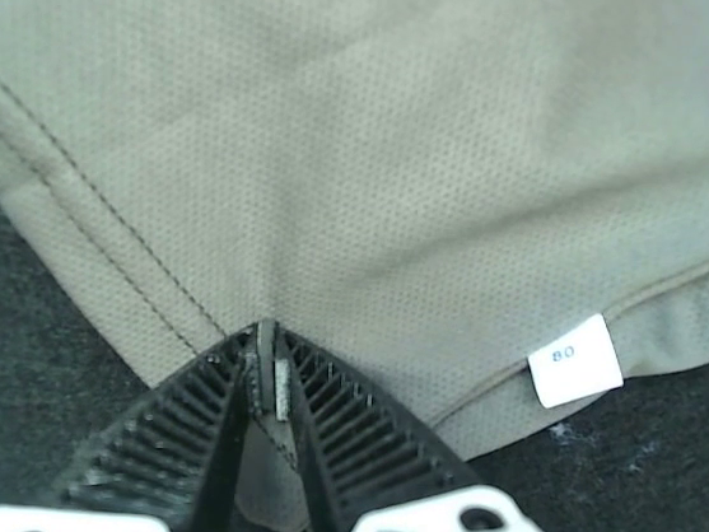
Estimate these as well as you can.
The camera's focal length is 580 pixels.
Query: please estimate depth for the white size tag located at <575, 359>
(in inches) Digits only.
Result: 6.1
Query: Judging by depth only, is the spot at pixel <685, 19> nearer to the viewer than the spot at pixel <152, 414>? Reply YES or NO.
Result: NO
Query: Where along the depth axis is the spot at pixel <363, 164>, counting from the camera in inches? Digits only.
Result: 5.5
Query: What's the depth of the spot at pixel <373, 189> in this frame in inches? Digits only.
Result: 5.5
